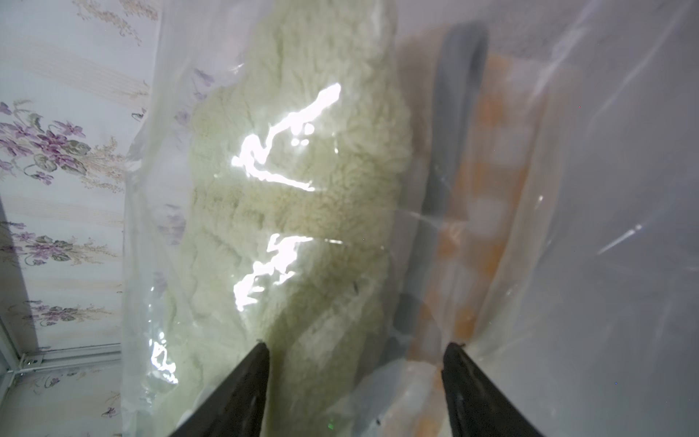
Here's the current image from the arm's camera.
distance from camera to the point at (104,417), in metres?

0.633 metres

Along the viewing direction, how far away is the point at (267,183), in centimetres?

9.1 centimetres

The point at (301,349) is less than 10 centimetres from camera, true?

yes

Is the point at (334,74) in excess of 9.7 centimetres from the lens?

no

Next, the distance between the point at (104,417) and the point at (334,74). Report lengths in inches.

39.2 inches

